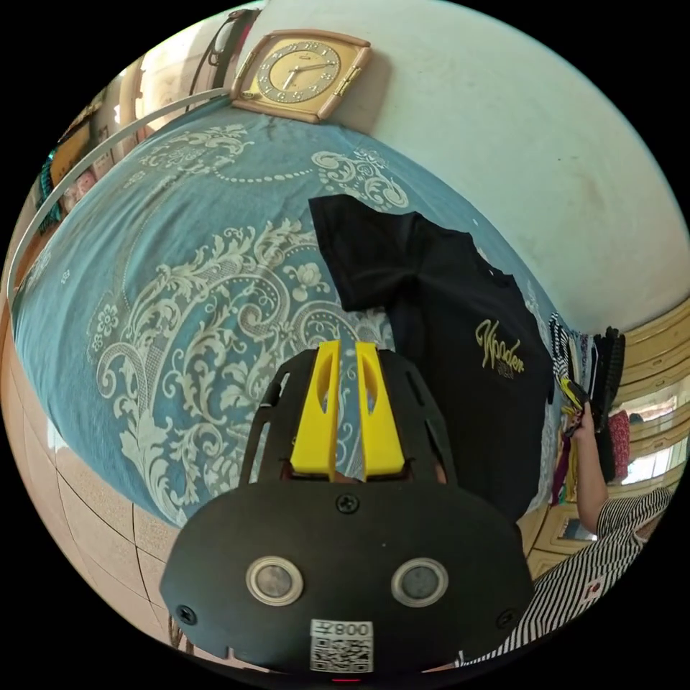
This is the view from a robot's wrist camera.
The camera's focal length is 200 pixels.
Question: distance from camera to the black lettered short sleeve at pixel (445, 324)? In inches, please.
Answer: Approx. 12.4 in

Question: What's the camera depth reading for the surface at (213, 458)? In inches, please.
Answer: Approx. 6.2 in

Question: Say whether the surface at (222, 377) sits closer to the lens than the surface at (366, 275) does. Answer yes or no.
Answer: Yes

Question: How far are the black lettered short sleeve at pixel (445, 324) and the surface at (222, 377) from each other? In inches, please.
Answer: Approx. 12.9 in

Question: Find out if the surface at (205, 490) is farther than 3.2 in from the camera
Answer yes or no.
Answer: Yes

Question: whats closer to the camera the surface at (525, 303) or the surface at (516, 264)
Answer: The surface at (525, 303)

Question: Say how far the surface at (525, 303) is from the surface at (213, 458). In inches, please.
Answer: Approx. 32.1 in

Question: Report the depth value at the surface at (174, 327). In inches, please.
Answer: Approx. 6.7 in

